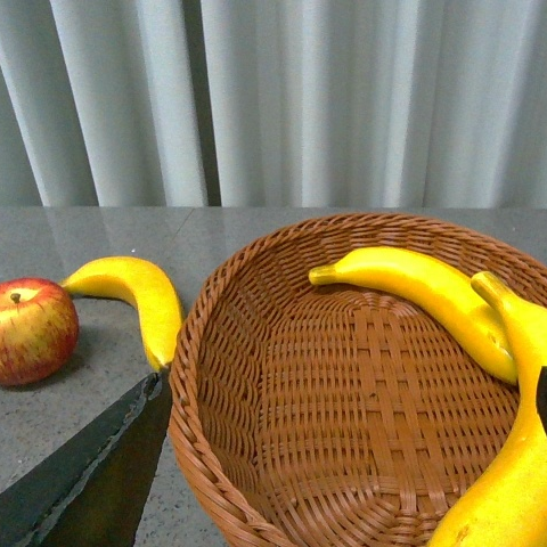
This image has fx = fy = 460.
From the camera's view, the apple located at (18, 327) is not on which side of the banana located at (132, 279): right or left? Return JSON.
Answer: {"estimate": "right"}
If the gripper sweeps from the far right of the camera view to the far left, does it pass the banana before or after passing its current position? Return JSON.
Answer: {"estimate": "after"}
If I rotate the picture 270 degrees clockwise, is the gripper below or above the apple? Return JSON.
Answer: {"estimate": "above"}
